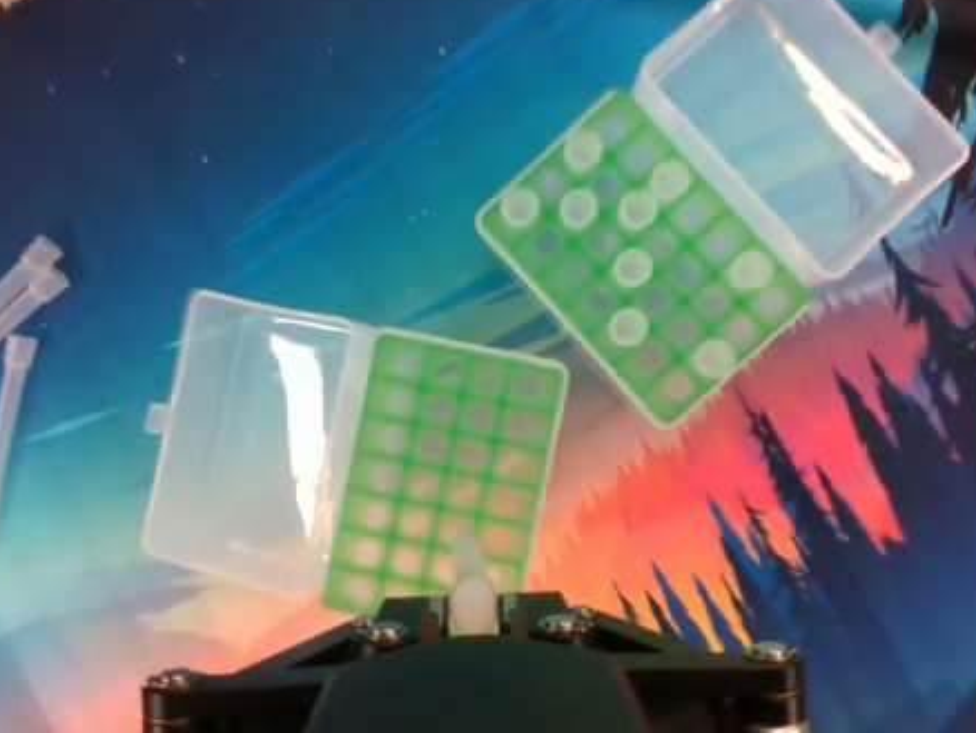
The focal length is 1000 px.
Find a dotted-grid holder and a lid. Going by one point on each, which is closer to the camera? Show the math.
Dotted-grid holder: at (611, 223), depth ≈ 42.9 cm
Lid: at (803, 123), depth ≈ 55.8 cm
Comparison: 42.9 < 55.8
Closer: dotted-grid holder
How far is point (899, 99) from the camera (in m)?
0.454
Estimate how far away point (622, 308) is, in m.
0.428
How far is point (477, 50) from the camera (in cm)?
56.6
